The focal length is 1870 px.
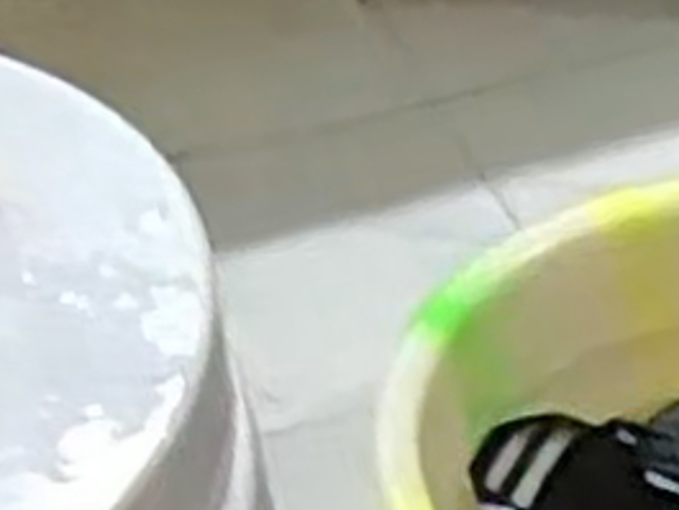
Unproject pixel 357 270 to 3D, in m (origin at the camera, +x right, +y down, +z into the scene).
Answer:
(0.011, 0.009, 1.161)

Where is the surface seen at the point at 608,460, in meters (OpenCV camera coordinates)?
(0.133, 0.101, 0.932)

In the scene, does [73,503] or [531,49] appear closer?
[73,503]

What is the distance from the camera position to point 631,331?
3.187 ft

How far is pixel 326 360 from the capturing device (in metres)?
1.152

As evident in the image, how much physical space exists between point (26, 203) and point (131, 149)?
0.037 meters

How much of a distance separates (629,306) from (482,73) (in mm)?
335

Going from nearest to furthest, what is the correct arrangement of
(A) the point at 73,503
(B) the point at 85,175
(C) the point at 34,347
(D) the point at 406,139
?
(A) the point at 73,503, (C) the point at 34,347, (B) the point at 85,175, (D) the point at 406,139

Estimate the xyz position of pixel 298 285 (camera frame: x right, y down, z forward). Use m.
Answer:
(-0.025, 0.019, 1.156)

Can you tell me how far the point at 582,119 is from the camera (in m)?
1.268

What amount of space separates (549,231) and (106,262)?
1.590 feet

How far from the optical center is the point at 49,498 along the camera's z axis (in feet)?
1.375

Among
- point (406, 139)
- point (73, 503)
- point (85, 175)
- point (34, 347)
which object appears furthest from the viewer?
point (406, 139)

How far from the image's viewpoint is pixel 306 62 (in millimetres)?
1266

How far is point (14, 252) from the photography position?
49.4 cm

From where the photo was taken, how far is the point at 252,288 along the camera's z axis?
1152 millimetres

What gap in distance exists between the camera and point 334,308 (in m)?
1.157

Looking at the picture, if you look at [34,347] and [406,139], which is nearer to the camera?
[34,347]

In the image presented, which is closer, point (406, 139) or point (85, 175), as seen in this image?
point (85, 175)

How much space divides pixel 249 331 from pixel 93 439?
2.359ft

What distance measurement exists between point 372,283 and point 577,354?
22.6cm

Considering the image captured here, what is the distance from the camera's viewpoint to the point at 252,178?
3.953 feet

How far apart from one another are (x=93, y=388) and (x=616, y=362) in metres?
0.563
